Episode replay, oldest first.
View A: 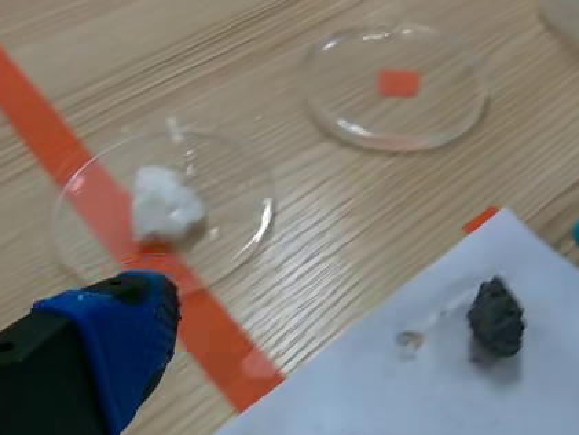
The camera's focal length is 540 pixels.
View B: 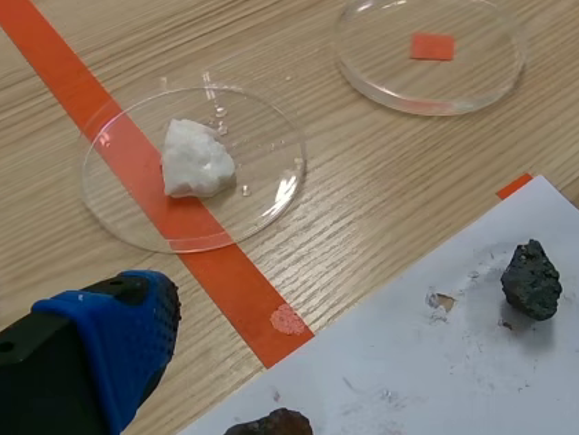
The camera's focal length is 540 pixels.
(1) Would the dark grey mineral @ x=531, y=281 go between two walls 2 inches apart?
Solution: Yes.
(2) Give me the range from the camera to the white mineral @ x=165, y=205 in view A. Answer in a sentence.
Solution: The scene depth at the white mineral @ x=165, y=205 in view A is 8.2 inches.
